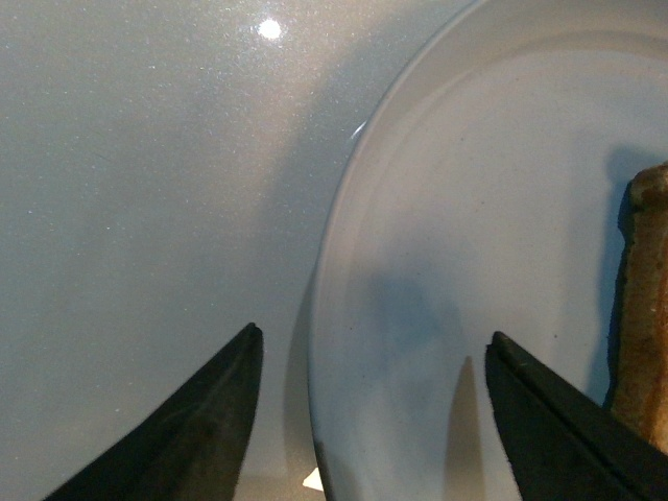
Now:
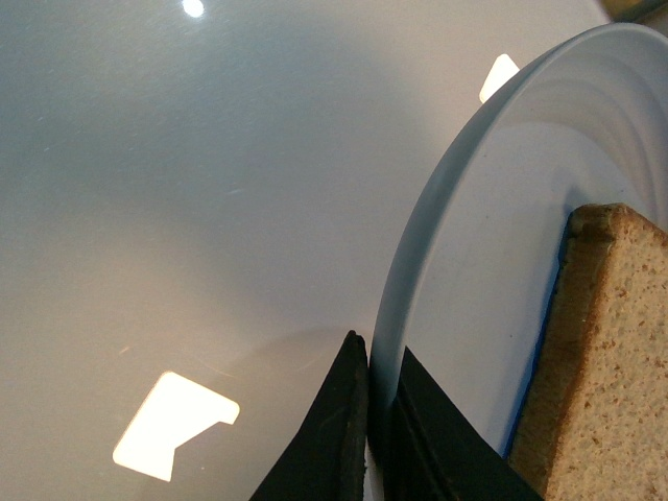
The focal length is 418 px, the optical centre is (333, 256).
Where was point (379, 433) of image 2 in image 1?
on the gripper
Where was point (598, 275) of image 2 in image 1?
moved
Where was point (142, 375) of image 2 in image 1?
out of view
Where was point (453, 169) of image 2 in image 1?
moved
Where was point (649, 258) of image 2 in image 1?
out of view
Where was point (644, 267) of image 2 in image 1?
out of view
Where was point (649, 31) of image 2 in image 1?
out of view
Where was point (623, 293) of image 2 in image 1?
out of view
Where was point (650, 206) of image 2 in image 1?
out of view
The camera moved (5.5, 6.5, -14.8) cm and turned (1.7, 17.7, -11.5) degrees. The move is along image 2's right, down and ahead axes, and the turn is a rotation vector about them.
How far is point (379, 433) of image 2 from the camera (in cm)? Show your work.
In image 1: it moves with the camera, so can't triangulate
Depth ≈ 8.4 cm
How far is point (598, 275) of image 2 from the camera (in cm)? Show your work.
In image 1: it moved, so can't triangulate
Depth ≈ 13.9 cm
